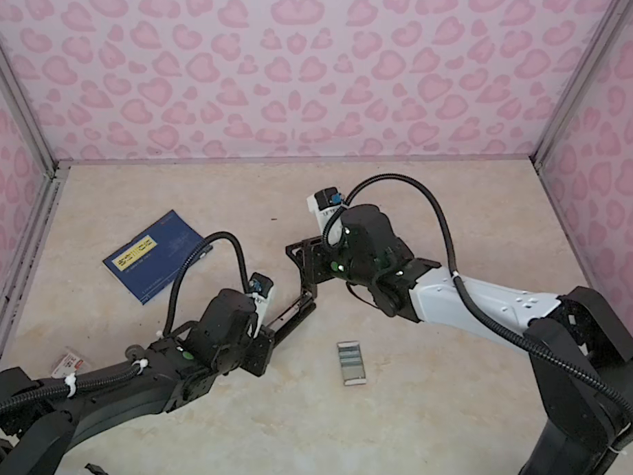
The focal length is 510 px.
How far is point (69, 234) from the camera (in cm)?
110.4
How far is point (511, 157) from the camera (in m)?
1.273
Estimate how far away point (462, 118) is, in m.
1.179
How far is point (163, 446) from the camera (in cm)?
83.5
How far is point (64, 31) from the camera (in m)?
0.993
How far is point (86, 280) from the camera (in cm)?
102.4
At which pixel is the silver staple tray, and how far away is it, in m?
(350, 358), 0.915 m
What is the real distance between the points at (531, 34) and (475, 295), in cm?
68.9
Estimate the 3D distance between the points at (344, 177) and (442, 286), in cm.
59.2
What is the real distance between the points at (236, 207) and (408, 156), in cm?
45.3
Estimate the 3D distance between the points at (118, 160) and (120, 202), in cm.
14.1
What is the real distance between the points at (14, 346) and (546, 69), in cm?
119.4
